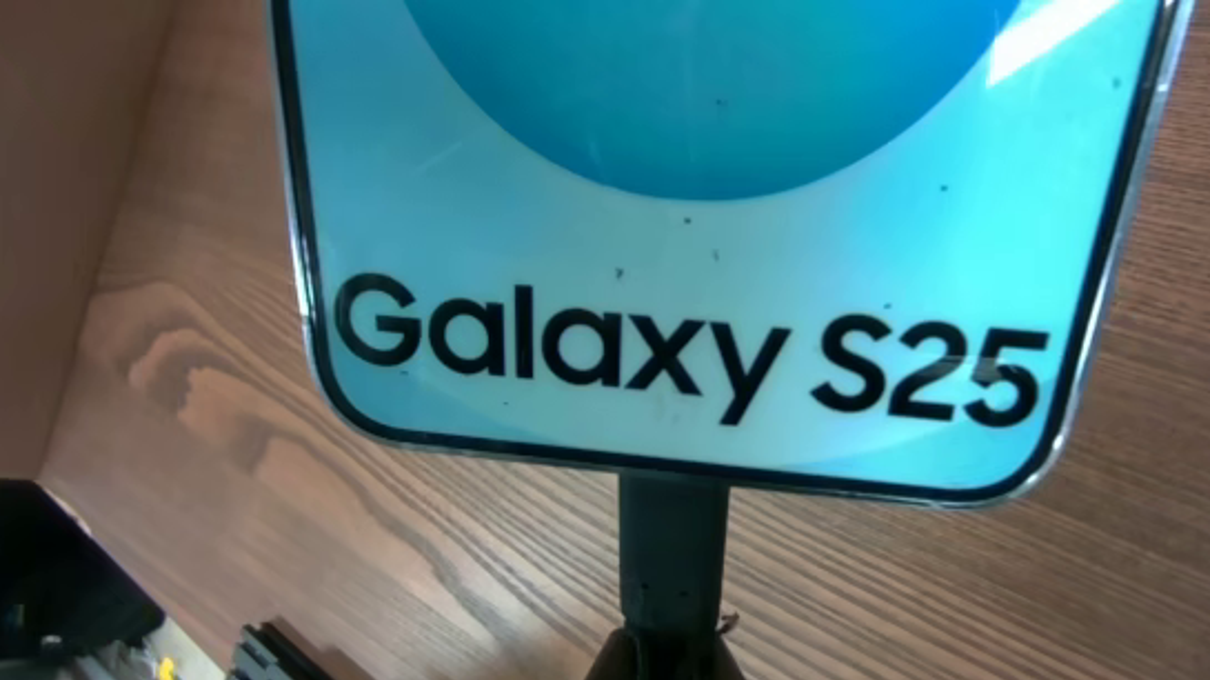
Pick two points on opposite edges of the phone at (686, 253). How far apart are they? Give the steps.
Actual size ≈ 6.9 cm
Opposite edges: (296, 253), (1115, 253)
Size in the image = 1115 − 296 = 819 px
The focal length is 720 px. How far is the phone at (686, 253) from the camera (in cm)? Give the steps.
Distance from the camera = focal length × actual size ÷ size in the image = 720 × 6.9 ÷ 819 = 6.1 cm
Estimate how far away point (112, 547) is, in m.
0.616
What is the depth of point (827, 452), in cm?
6.4
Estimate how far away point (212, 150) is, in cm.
60.8
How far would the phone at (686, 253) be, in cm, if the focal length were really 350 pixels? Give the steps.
Distance from the camera = focal length × actual size ÷ size in the image = 350 × 6.9 ÷ 819 = 2.9 cm
